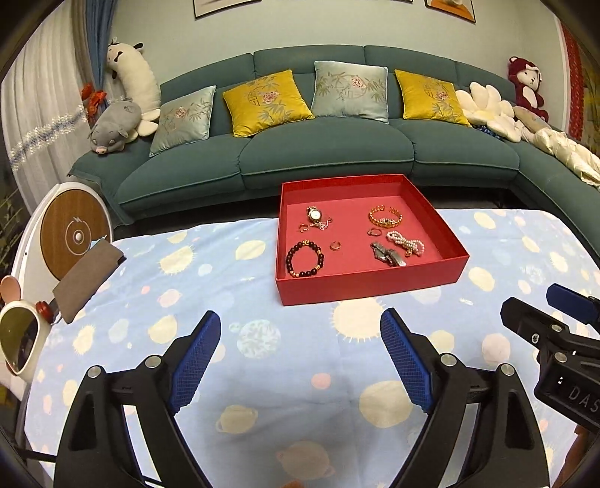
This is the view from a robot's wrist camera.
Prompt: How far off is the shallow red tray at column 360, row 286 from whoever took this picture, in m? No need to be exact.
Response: ~0.26 m

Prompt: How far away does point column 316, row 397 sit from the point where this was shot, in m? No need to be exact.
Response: ~0.19 m

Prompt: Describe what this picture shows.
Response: A red tray of jewelry sits on a table with a light blue patterned cloth, with black and blue gripper jaws in front and a green sofa with cushions and plush toys behind.

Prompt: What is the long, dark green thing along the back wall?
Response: It is a sofa.

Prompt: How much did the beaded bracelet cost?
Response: Can't tell from the photo.

